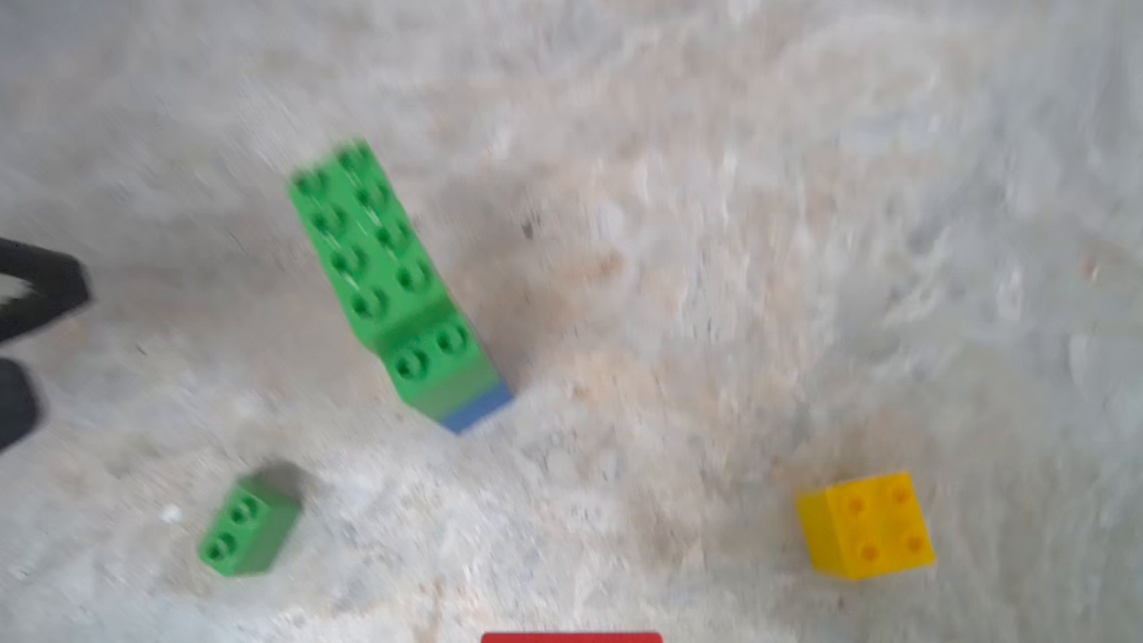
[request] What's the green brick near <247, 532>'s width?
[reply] Side to side, the width of the green brick near <247, 532> is about 1.2 inches.
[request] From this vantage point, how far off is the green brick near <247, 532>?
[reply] The range from the camera to the green brick near <247, 532> is 9.5 inches.
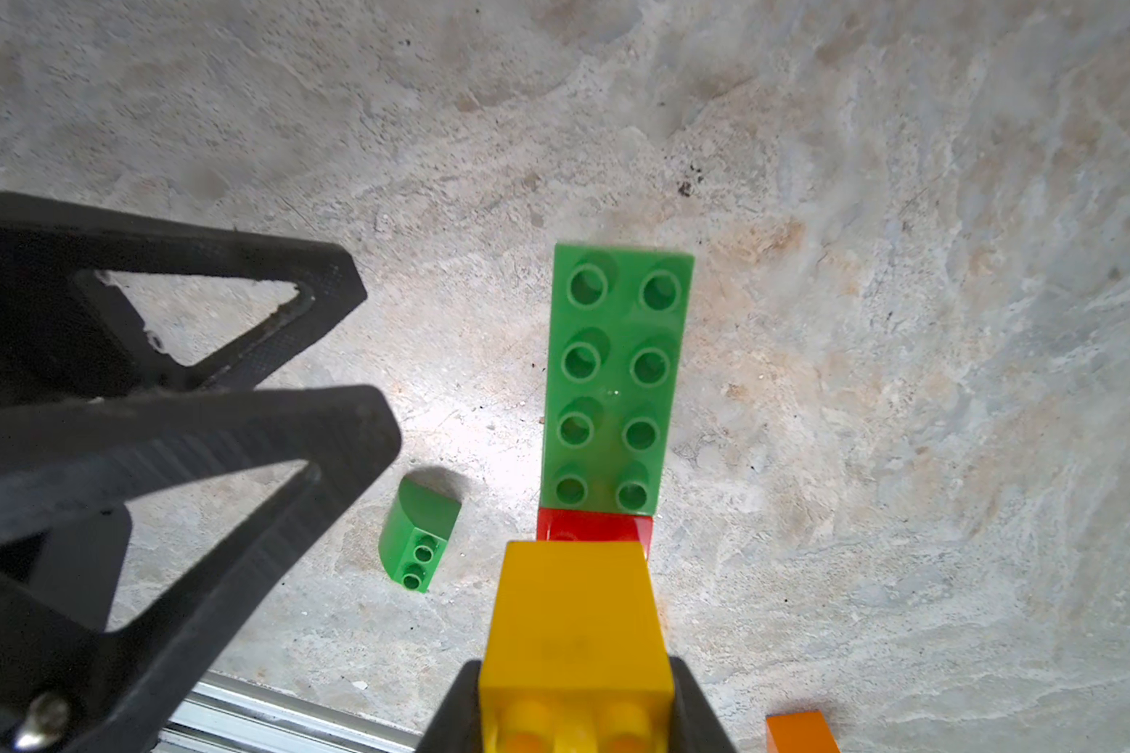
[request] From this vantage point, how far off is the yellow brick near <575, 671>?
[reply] The range from the camera to the yellow brick near <575, 671> is 3.1 inches.
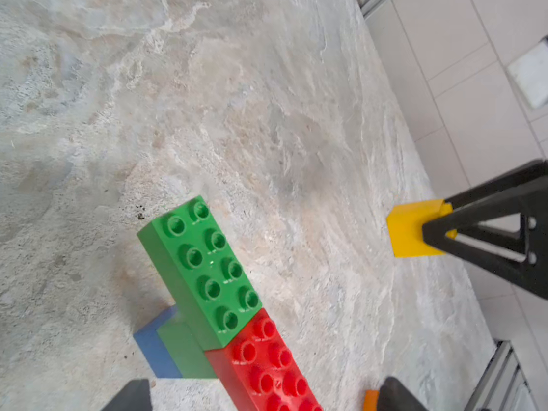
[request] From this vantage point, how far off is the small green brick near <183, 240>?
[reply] The range from the camera to the small green brick near <183, 240> is 5.8 inches.
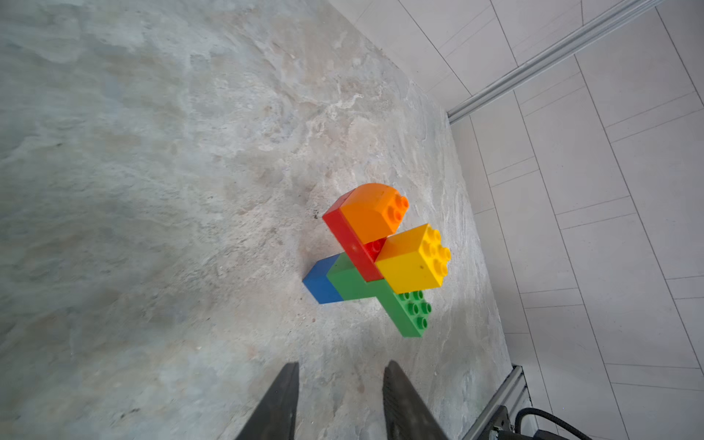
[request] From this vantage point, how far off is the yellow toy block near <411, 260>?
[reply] The range from the camera to the yellow toy block near <411, 260> is 6.6 inches.
